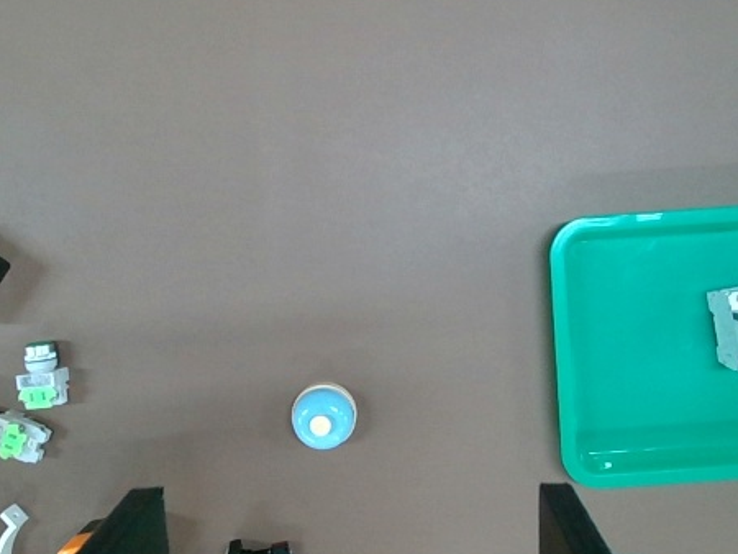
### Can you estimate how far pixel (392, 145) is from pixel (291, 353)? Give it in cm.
around 22.9 cm

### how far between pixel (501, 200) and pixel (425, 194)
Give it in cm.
around 7.4 cm

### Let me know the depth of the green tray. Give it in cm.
around 62.2 cm

